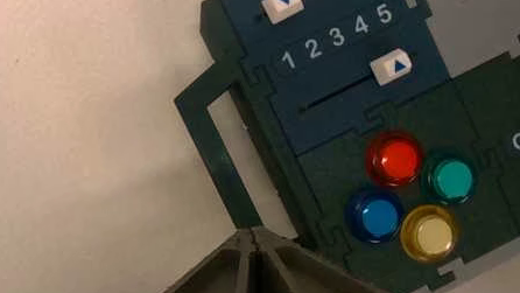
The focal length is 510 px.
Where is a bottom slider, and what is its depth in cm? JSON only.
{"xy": [391, 68], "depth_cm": 26.7}
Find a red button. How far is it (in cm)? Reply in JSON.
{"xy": [396, 159], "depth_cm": 27.4}
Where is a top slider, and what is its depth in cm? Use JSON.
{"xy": [283, 5], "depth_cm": 26.1}
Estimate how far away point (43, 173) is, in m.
0.359
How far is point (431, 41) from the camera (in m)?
0.282
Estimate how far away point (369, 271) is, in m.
0.286
